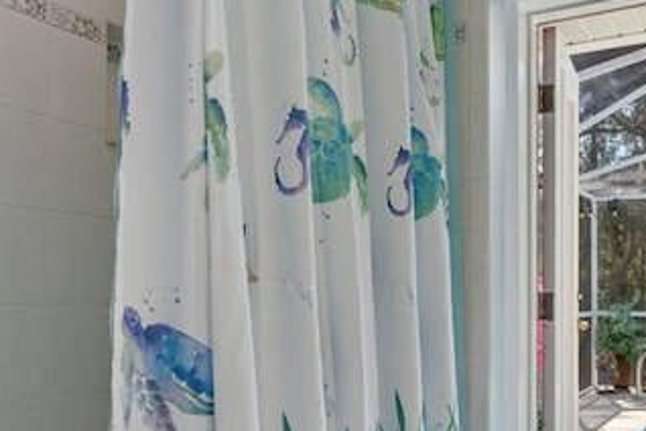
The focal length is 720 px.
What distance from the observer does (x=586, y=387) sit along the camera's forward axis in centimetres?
696

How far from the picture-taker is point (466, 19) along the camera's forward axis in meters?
1.90

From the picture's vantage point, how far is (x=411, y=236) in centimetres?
141

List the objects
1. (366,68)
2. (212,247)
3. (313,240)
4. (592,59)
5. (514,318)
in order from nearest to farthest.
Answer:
(212,247) → (313,240) → (366,68) → (514,318) → (592,59)

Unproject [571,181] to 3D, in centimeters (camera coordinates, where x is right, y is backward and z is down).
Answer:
(105, -309, -13)

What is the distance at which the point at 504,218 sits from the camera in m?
2.00

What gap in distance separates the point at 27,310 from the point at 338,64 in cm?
86

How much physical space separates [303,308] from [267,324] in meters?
0.06

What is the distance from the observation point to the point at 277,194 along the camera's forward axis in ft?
3.64

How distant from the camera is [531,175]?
2706mm

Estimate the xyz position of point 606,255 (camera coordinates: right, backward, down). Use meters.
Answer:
(2.82, -7.20, 0.41)

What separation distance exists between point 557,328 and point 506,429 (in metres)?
0.89

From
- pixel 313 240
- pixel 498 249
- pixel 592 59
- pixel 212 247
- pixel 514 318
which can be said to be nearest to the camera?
pixel 212 247

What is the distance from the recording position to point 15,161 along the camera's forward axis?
1.56 m

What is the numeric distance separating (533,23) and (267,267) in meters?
2.01

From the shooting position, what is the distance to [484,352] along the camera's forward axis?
1797 millimetres

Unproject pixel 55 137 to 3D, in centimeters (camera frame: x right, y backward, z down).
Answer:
(-60, -165, -17)

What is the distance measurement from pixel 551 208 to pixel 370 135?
1647 mm

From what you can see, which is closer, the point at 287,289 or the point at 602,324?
the point at 287,289

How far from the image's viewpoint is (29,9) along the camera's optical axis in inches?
63.6

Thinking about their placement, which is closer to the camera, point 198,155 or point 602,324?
point 198,155

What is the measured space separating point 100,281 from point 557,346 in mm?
1809

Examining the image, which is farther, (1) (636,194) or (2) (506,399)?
(1) (636,194)
